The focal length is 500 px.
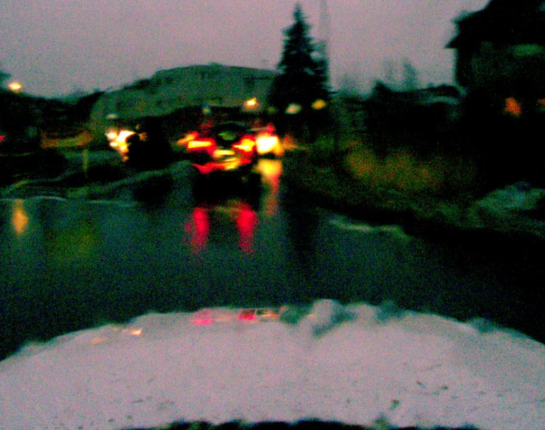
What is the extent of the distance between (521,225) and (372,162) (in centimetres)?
598

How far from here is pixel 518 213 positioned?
713cm

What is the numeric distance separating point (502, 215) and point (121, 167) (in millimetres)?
11342

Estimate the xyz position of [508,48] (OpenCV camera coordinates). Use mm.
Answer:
(4079, -2817, 8199)

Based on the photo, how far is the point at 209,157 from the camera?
1329cm

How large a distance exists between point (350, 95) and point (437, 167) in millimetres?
19250

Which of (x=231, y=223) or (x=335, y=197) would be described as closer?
(x=335, y=197)

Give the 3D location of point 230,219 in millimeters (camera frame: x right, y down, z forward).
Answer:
(-1093, 83, 13477)

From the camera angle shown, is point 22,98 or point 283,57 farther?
point 283,57

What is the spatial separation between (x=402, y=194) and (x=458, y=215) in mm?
2245

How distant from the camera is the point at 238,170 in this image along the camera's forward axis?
1328 cm

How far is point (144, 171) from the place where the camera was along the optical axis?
16481 millimetres

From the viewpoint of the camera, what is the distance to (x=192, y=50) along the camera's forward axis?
1566 inches

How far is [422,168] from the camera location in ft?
31.8

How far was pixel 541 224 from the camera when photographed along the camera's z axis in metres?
6.50

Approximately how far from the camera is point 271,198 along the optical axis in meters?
24.5

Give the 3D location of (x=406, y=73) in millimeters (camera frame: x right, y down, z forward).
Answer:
(6010, -6251, 21540)

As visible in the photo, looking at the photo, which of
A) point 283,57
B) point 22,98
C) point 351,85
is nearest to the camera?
point 22,98

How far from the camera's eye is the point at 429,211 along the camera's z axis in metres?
7.77

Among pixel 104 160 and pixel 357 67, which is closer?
pixel 104 160

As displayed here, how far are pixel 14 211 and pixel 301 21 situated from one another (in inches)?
1831

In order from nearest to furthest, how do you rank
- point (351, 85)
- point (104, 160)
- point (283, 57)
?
point (104, 160)
point (351, 85)
point (283, 57)

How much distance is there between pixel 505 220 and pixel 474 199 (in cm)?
155
